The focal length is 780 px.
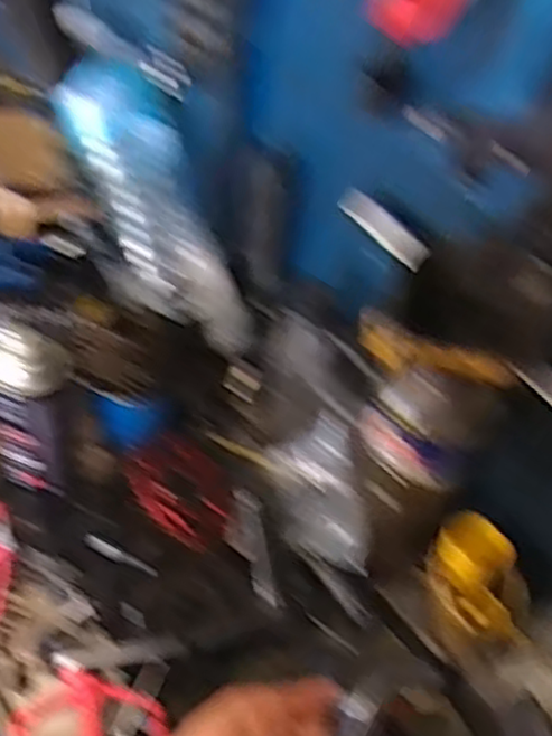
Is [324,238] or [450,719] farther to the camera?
[324,238]

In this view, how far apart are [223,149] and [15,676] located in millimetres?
503

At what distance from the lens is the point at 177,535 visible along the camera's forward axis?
2.209ft

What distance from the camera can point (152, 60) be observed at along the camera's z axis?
2.534 ft

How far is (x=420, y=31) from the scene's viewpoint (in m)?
0.530

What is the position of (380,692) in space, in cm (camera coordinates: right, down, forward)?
(8.8, 27.2, 62.4)

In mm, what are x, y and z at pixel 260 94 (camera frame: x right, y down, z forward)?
(-17, -212, 707)

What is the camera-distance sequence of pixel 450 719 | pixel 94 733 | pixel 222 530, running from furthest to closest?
pixel 222 530
pixel 450 719
pixel 94 733

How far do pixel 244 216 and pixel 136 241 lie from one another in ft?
0.370

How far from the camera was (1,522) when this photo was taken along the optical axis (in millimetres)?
589

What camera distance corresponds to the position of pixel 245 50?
70.9 centimetres

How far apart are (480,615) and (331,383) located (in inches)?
8.63

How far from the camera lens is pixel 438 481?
0.555 meters

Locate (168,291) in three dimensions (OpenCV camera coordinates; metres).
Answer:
(-0.106, -0.067, 0.788)

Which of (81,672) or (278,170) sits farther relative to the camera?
(278,170)

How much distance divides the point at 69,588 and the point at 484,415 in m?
0.361

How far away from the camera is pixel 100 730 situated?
1.794 feet

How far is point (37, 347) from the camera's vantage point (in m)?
0.621

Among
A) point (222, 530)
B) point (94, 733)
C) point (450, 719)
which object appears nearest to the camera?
point (94, 733)

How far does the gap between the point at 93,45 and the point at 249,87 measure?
188 mm

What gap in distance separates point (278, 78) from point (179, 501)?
0.351m

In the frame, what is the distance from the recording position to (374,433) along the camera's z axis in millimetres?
571
